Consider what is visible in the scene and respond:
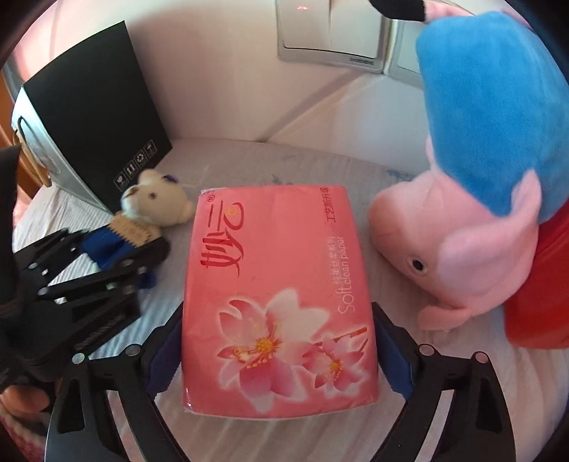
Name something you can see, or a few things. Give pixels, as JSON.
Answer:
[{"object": "red case", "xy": [541, 284]}]

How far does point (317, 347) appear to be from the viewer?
0.08 m

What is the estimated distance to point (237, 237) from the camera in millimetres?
98

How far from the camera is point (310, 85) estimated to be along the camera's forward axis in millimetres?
130

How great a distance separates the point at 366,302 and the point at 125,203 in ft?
0.54

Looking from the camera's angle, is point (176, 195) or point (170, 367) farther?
point (176, 195)

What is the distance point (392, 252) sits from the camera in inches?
4.88

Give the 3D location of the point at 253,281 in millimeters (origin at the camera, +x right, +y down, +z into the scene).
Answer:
(-11, 17, 88)

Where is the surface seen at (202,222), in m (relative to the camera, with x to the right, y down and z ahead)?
(-0.039, -0.009, 0.103)

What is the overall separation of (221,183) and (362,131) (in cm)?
12.6

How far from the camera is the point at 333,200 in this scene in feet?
0.35

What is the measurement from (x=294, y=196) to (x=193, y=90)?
0.500 ft

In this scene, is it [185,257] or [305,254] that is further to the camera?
[185,257]

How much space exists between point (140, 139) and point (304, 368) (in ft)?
0.79

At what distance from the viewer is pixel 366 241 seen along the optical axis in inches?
5.81

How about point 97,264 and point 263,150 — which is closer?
point 97,264

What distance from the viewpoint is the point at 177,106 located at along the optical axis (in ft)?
0.57

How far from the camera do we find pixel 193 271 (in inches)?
3.57
